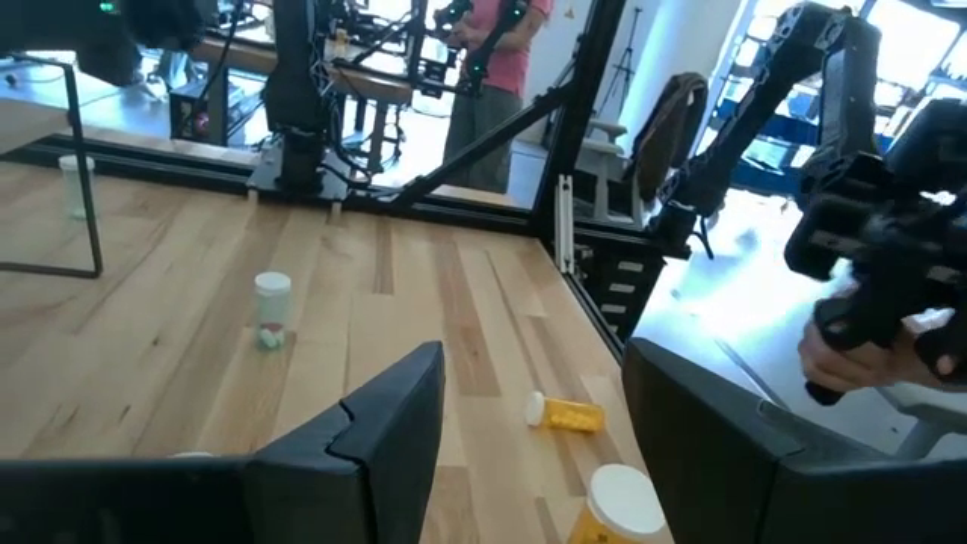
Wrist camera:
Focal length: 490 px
Input: Moving forward 6 cm along where it's aimed, does the hand stay short of the white cap @ <623, 497>?
Output: Yes.
Input: Before approaching the white cap @ <623, 497>, how far must I move horizontally and vertically to be lined up, in cm?
Output: Move 6.6 cm to the right and 15.8 cm down.
